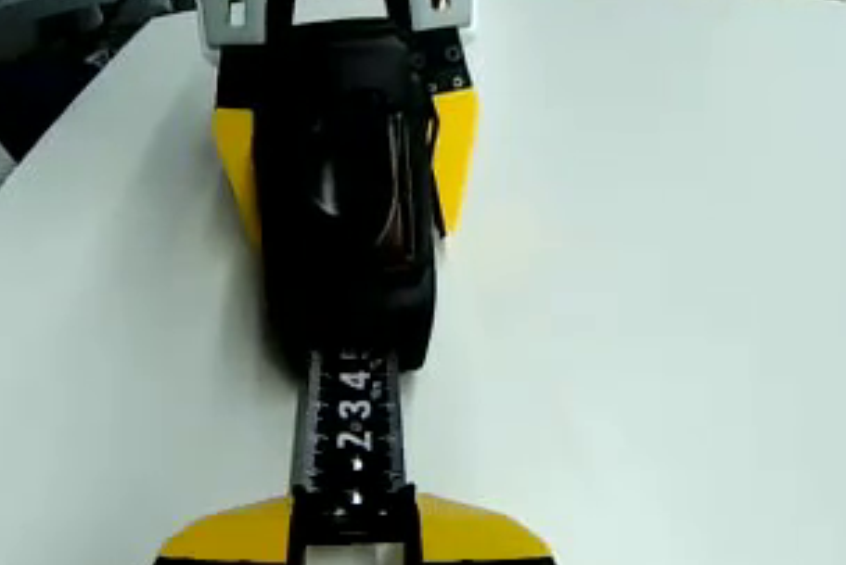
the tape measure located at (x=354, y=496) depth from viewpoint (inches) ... 5
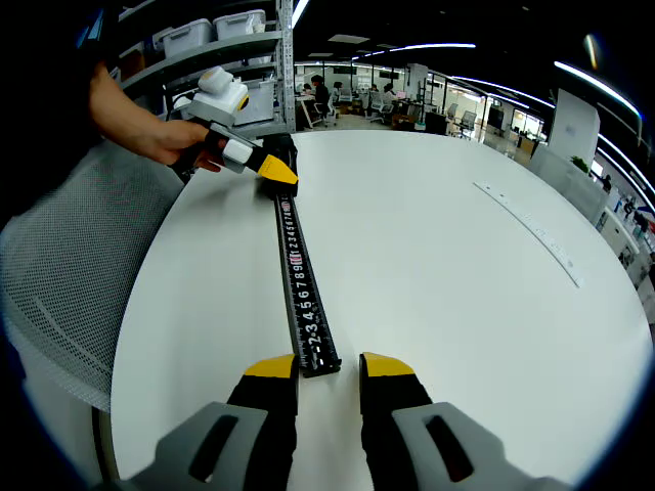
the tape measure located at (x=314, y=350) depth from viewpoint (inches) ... 5
